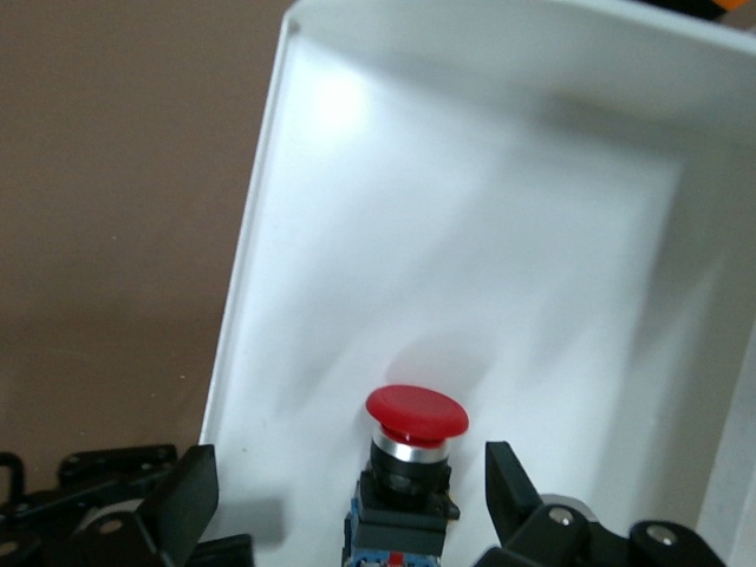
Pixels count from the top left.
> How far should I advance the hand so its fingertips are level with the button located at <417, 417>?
Something like 2.6 inches.
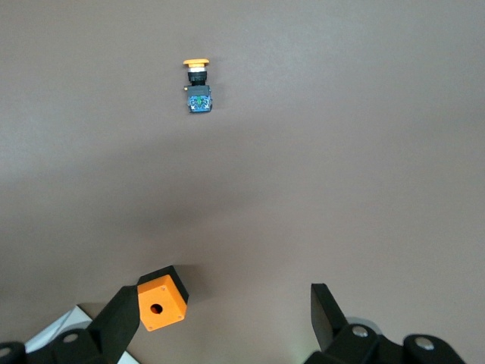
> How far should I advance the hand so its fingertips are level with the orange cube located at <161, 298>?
Something like 12.7 inches.
